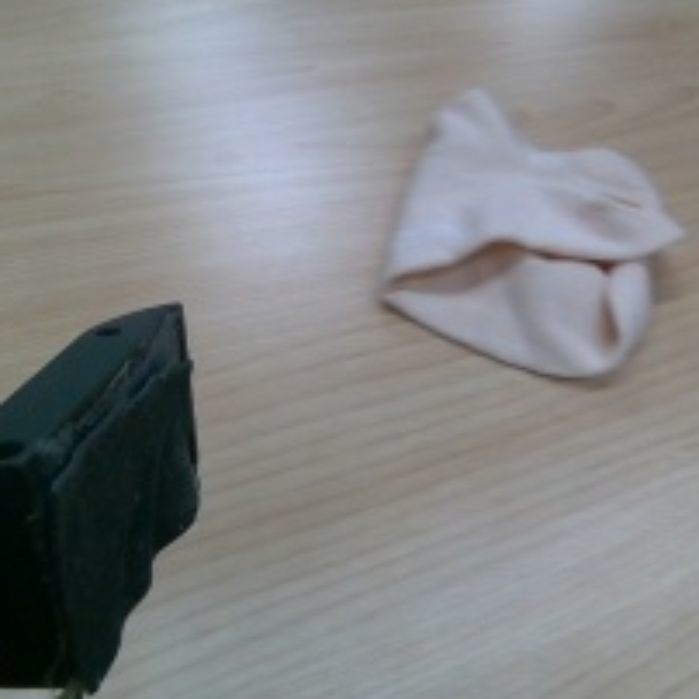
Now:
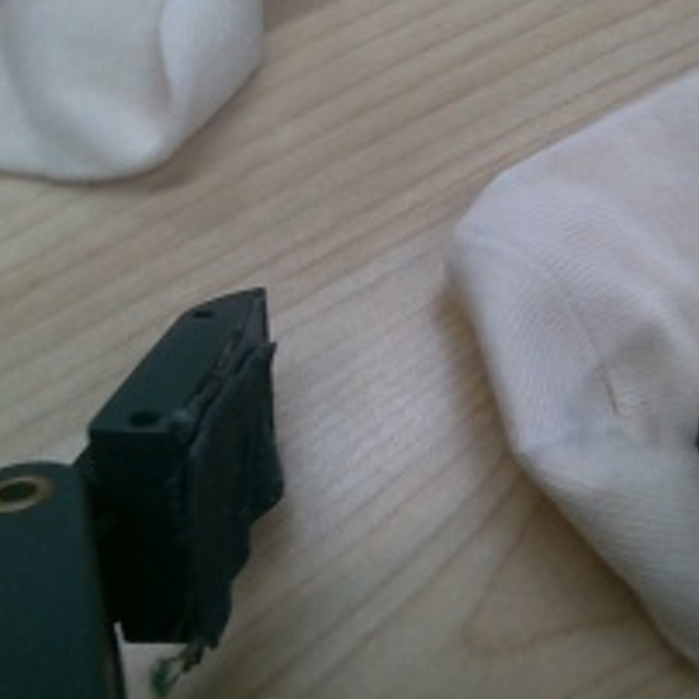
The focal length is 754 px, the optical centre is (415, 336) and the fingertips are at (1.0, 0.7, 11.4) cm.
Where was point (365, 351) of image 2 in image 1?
out of view
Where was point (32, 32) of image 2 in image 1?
[535, 290]
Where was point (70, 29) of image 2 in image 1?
[556, 292]
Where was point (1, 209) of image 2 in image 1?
[508, 383]
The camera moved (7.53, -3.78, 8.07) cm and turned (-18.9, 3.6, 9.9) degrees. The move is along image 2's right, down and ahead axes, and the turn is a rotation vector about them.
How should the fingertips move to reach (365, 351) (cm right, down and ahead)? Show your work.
Match in image 1: out of view, so can't triangulate
Depth ≈ 11.3 cm
Right of the camera = (x - centre x) * depth / focal length = (365 - 415) * 11.3 / 754 = -0.7 cm
Down from the camera = (y - centre y) * depth / focal length = (351 - 336) * 11.3 / 754 = 0.2 cm
Offset = (right, down, depth) - fingertips = (-0.7, 0.2, 11.3) - (1.0, 0.7, 11.4) = (-1.7, -0.5, -0.1) cm
Between the fingers? yes
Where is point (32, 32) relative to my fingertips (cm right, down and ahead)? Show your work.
Match in image 1: (535, 290)
Lens distortion: small
With the camera's turn undone = (535, 290) rotated by (18.9, -3.6, -9.9) degrees = (461, 10)
Disparity in x = 461 - 32 = 429 px
Pixels from centre = 461 - 415 = 46 px
Depth = (focal length * move right - pixels from centre * move ahead) / disparity = (754 * 7.53 - 46 * 8.07) / 429 = (5677.62 - 371.22) / 429 = 5306.4 / 429 = 12.4 cm
Right of the camera = (x - centre x) * depth / focal length = (32 - 415) * 12.4 / 754 = -6.3 cm
Down from the camera = (y - centre y) * depth / focal length = (32 - 336) * 12.4 / 754 = -5.0 cm
Offset = (right, down, depth) - fingertips = (-6.3, -5.0, 12.4) - (1.0, 0.7, 11.4) = (-7.3, -5.7, 1.0) cm
Between the fingers? no
